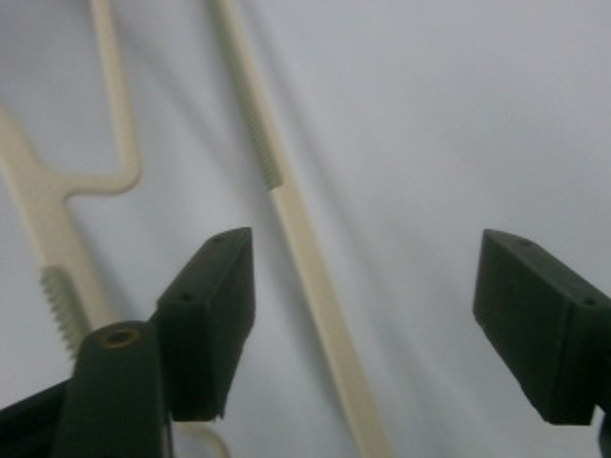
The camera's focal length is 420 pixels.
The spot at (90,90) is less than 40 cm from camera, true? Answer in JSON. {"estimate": true}
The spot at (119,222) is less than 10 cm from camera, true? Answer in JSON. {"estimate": false}
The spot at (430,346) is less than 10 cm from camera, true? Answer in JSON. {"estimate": false}
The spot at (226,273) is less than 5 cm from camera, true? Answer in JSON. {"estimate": false}
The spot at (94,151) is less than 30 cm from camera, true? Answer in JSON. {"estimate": true}
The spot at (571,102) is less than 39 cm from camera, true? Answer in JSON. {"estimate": true}
